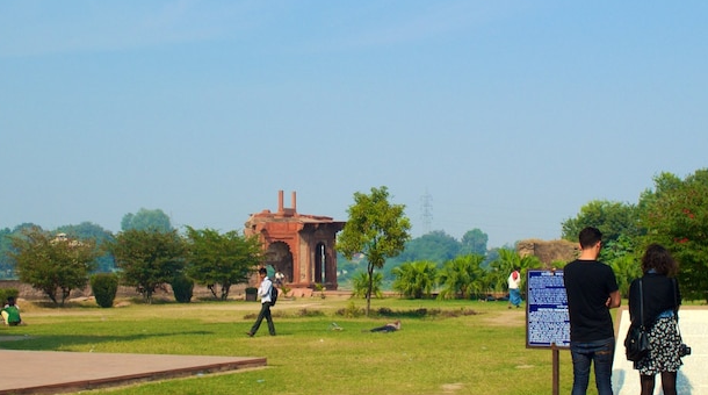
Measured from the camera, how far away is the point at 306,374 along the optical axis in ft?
49.2

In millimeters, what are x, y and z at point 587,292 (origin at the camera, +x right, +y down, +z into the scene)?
(1845, 746, 8540)

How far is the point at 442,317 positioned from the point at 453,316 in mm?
569

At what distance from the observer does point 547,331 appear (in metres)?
9.83

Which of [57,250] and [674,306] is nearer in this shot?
[674,306]

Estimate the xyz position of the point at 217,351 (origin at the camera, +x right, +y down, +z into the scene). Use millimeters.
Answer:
(-2377, 2679, 18837)

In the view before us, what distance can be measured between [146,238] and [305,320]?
23.2 m

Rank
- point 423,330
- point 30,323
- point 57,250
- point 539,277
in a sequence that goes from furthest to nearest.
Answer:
point 57,250, point 30,323, point 423,330, point 539,277

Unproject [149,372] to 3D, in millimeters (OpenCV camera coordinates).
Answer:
(-2605, 2221, 13741)

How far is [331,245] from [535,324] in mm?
52879

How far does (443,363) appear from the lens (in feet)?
55.5

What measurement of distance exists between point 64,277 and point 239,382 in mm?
34445

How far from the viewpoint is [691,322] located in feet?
31.9

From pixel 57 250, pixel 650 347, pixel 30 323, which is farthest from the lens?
pixel 57 250

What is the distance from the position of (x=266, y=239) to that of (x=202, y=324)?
32727 mm

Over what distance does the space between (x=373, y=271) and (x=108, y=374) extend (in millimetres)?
22904

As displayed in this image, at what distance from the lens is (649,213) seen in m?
20.5

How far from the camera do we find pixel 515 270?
41749mm

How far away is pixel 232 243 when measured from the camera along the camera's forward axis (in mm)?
53852

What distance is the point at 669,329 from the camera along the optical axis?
8.40 meters

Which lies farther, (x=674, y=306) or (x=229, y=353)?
(x=229, y=353)

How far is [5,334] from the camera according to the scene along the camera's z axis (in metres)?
24.7

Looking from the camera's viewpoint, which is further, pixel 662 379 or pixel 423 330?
pixel 423 330
